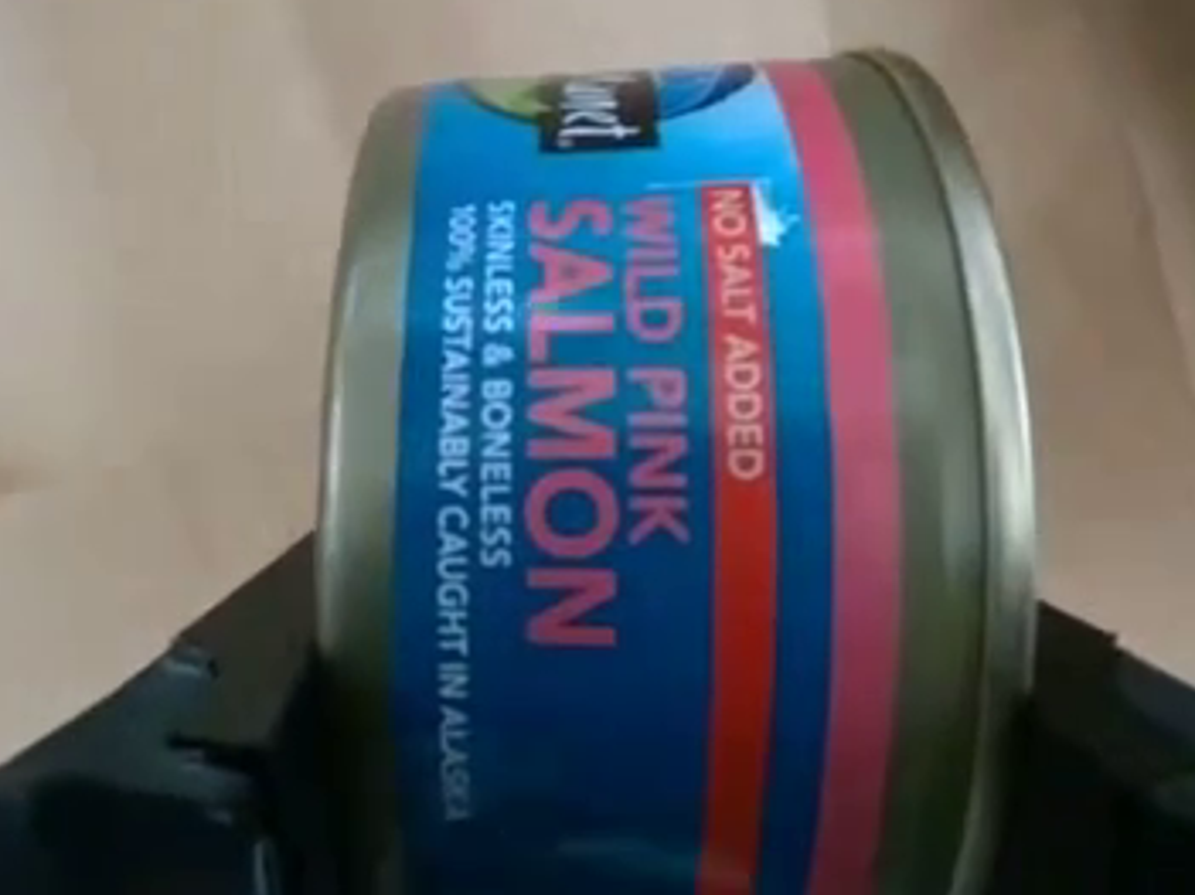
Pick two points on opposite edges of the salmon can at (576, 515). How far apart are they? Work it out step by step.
Real span ≈ 4.5 cm
Edge pixels: (321, 515), (1029, 515)
Span in pixels = 1029 − 321 = 708 px
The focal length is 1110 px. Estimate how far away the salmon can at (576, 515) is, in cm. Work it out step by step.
Depth = focal length × real span ÷ span in pixels = 1110 × 4.5 ÷ 708 = 7.1 cm
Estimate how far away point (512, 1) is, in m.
0.201
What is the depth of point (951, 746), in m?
0.070
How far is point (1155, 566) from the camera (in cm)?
20.4
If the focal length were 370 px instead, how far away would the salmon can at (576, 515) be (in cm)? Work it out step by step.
Depth = focal length × real span ÷ span in pixels = 370 × 4.5 ÷ 708 = 2.4 cm
